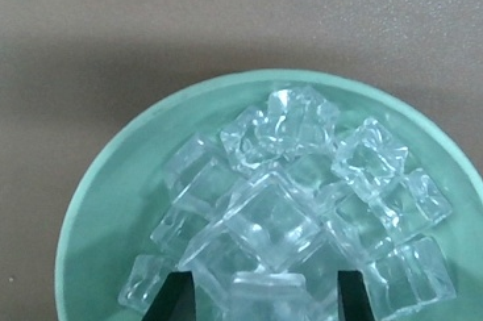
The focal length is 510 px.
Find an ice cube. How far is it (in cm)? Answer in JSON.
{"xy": [409, 278], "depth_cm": 17.1}
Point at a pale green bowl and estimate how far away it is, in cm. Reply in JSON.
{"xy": [117, 199], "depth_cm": 16.4}
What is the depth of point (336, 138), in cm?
16.8
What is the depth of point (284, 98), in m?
0.159
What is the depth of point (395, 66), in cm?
19.4
